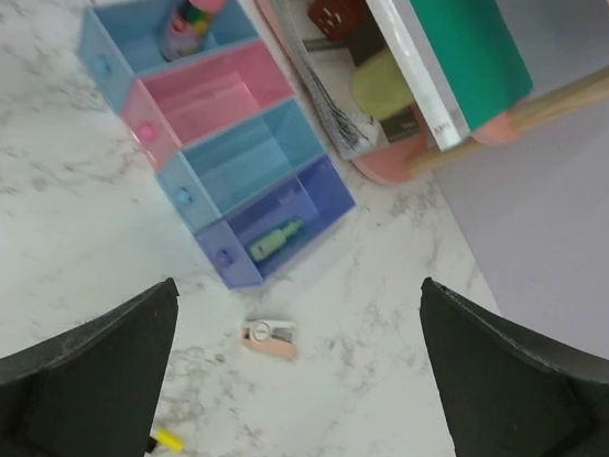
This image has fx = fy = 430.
What's the approach distance from the fingertips to the blue bin located at 122,33? (Unit: m) No need to be exact.

Approx. 0.37 m.

gripper to the blue bin located at 122,33: go left or go right?

Looks like left.

